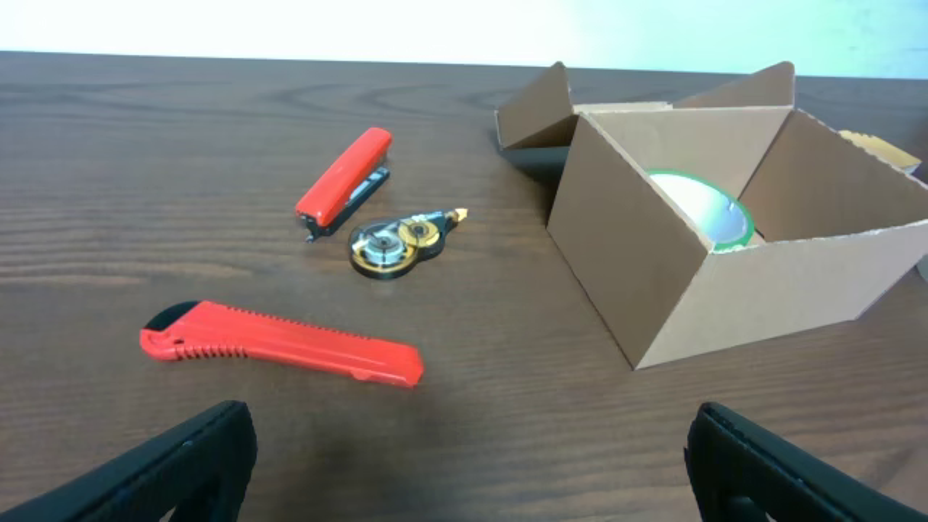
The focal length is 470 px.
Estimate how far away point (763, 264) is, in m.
0.236
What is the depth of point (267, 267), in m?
0.306
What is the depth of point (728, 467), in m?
0.081
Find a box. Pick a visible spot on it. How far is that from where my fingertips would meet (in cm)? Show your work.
Where the fingertips would meet: at (463, 428), depth ≈ 9.5 cm
Box: at (690, 299), depth ≈ 24.0 cm
Ahead = object depth - fingertip depth = 24.0 - 9.5 = 14.5 cm
Right of the fingertips ≈ 11.5 cm
Down from the fingertips ≈ -1.5 cm
Total distance = √(ahead² + right² + down²) = √(14.5² + 11.5² + (-1.5)²) = 18.6 cm
